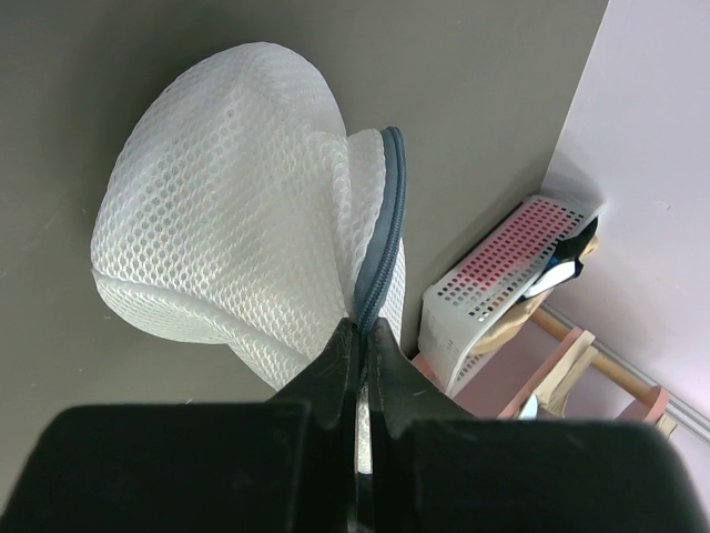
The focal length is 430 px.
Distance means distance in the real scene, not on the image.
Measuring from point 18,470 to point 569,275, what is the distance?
1.964 feet

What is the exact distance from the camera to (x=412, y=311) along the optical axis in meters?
0.638

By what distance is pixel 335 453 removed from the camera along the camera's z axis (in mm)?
48

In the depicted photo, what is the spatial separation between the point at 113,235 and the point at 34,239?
0.147ft

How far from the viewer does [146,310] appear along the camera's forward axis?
0.188m

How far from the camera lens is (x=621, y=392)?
0.821 metres

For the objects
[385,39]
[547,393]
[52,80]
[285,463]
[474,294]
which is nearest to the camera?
[285,463]

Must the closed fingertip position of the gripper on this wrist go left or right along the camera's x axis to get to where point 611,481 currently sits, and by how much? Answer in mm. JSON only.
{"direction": "right", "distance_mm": 17}

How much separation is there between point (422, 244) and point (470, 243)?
162 mm

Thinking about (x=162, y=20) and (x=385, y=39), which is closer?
(x=162, y=20)

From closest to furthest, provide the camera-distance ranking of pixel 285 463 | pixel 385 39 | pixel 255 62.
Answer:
pixel 285 463, pixel 255 62, pixel 385 39

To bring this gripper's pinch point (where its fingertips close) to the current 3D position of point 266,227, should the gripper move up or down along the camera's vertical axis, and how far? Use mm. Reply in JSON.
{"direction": "up", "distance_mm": 35}

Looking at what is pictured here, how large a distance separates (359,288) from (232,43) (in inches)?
5.40

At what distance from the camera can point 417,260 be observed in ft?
1.736

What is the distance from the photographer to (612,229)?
67.2cm

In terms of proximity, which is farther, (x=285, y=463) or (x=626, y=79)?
(x=626, y=79)

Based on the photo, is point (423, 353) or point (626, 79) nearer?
point (626, 79)

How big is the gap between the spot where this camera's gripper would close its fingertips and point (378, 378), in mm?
60

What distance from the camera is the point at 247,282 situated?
0.174 meters

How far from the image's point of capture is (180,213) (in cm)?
17.4

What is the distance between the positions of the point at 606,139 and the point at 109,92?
604 millimetres

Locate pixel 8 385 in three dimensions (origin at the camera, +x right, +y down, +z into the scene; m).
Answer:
(-0.181, 0.061, 0.220)

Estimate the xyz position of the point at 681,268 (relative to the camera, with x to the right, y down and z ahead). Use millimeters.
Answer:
(465, 1, 621)

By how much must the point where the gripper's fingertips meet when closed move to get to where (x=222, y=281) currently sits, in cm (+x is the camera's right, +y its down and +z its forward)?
(-5.7, -1.3, 2.7)

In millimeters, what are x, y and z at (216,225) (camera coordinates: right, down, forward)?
(-58, -17, 175)

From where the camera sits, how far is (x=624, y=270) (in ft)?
2.325

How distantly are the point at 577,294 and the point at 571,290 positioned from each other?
13 mm
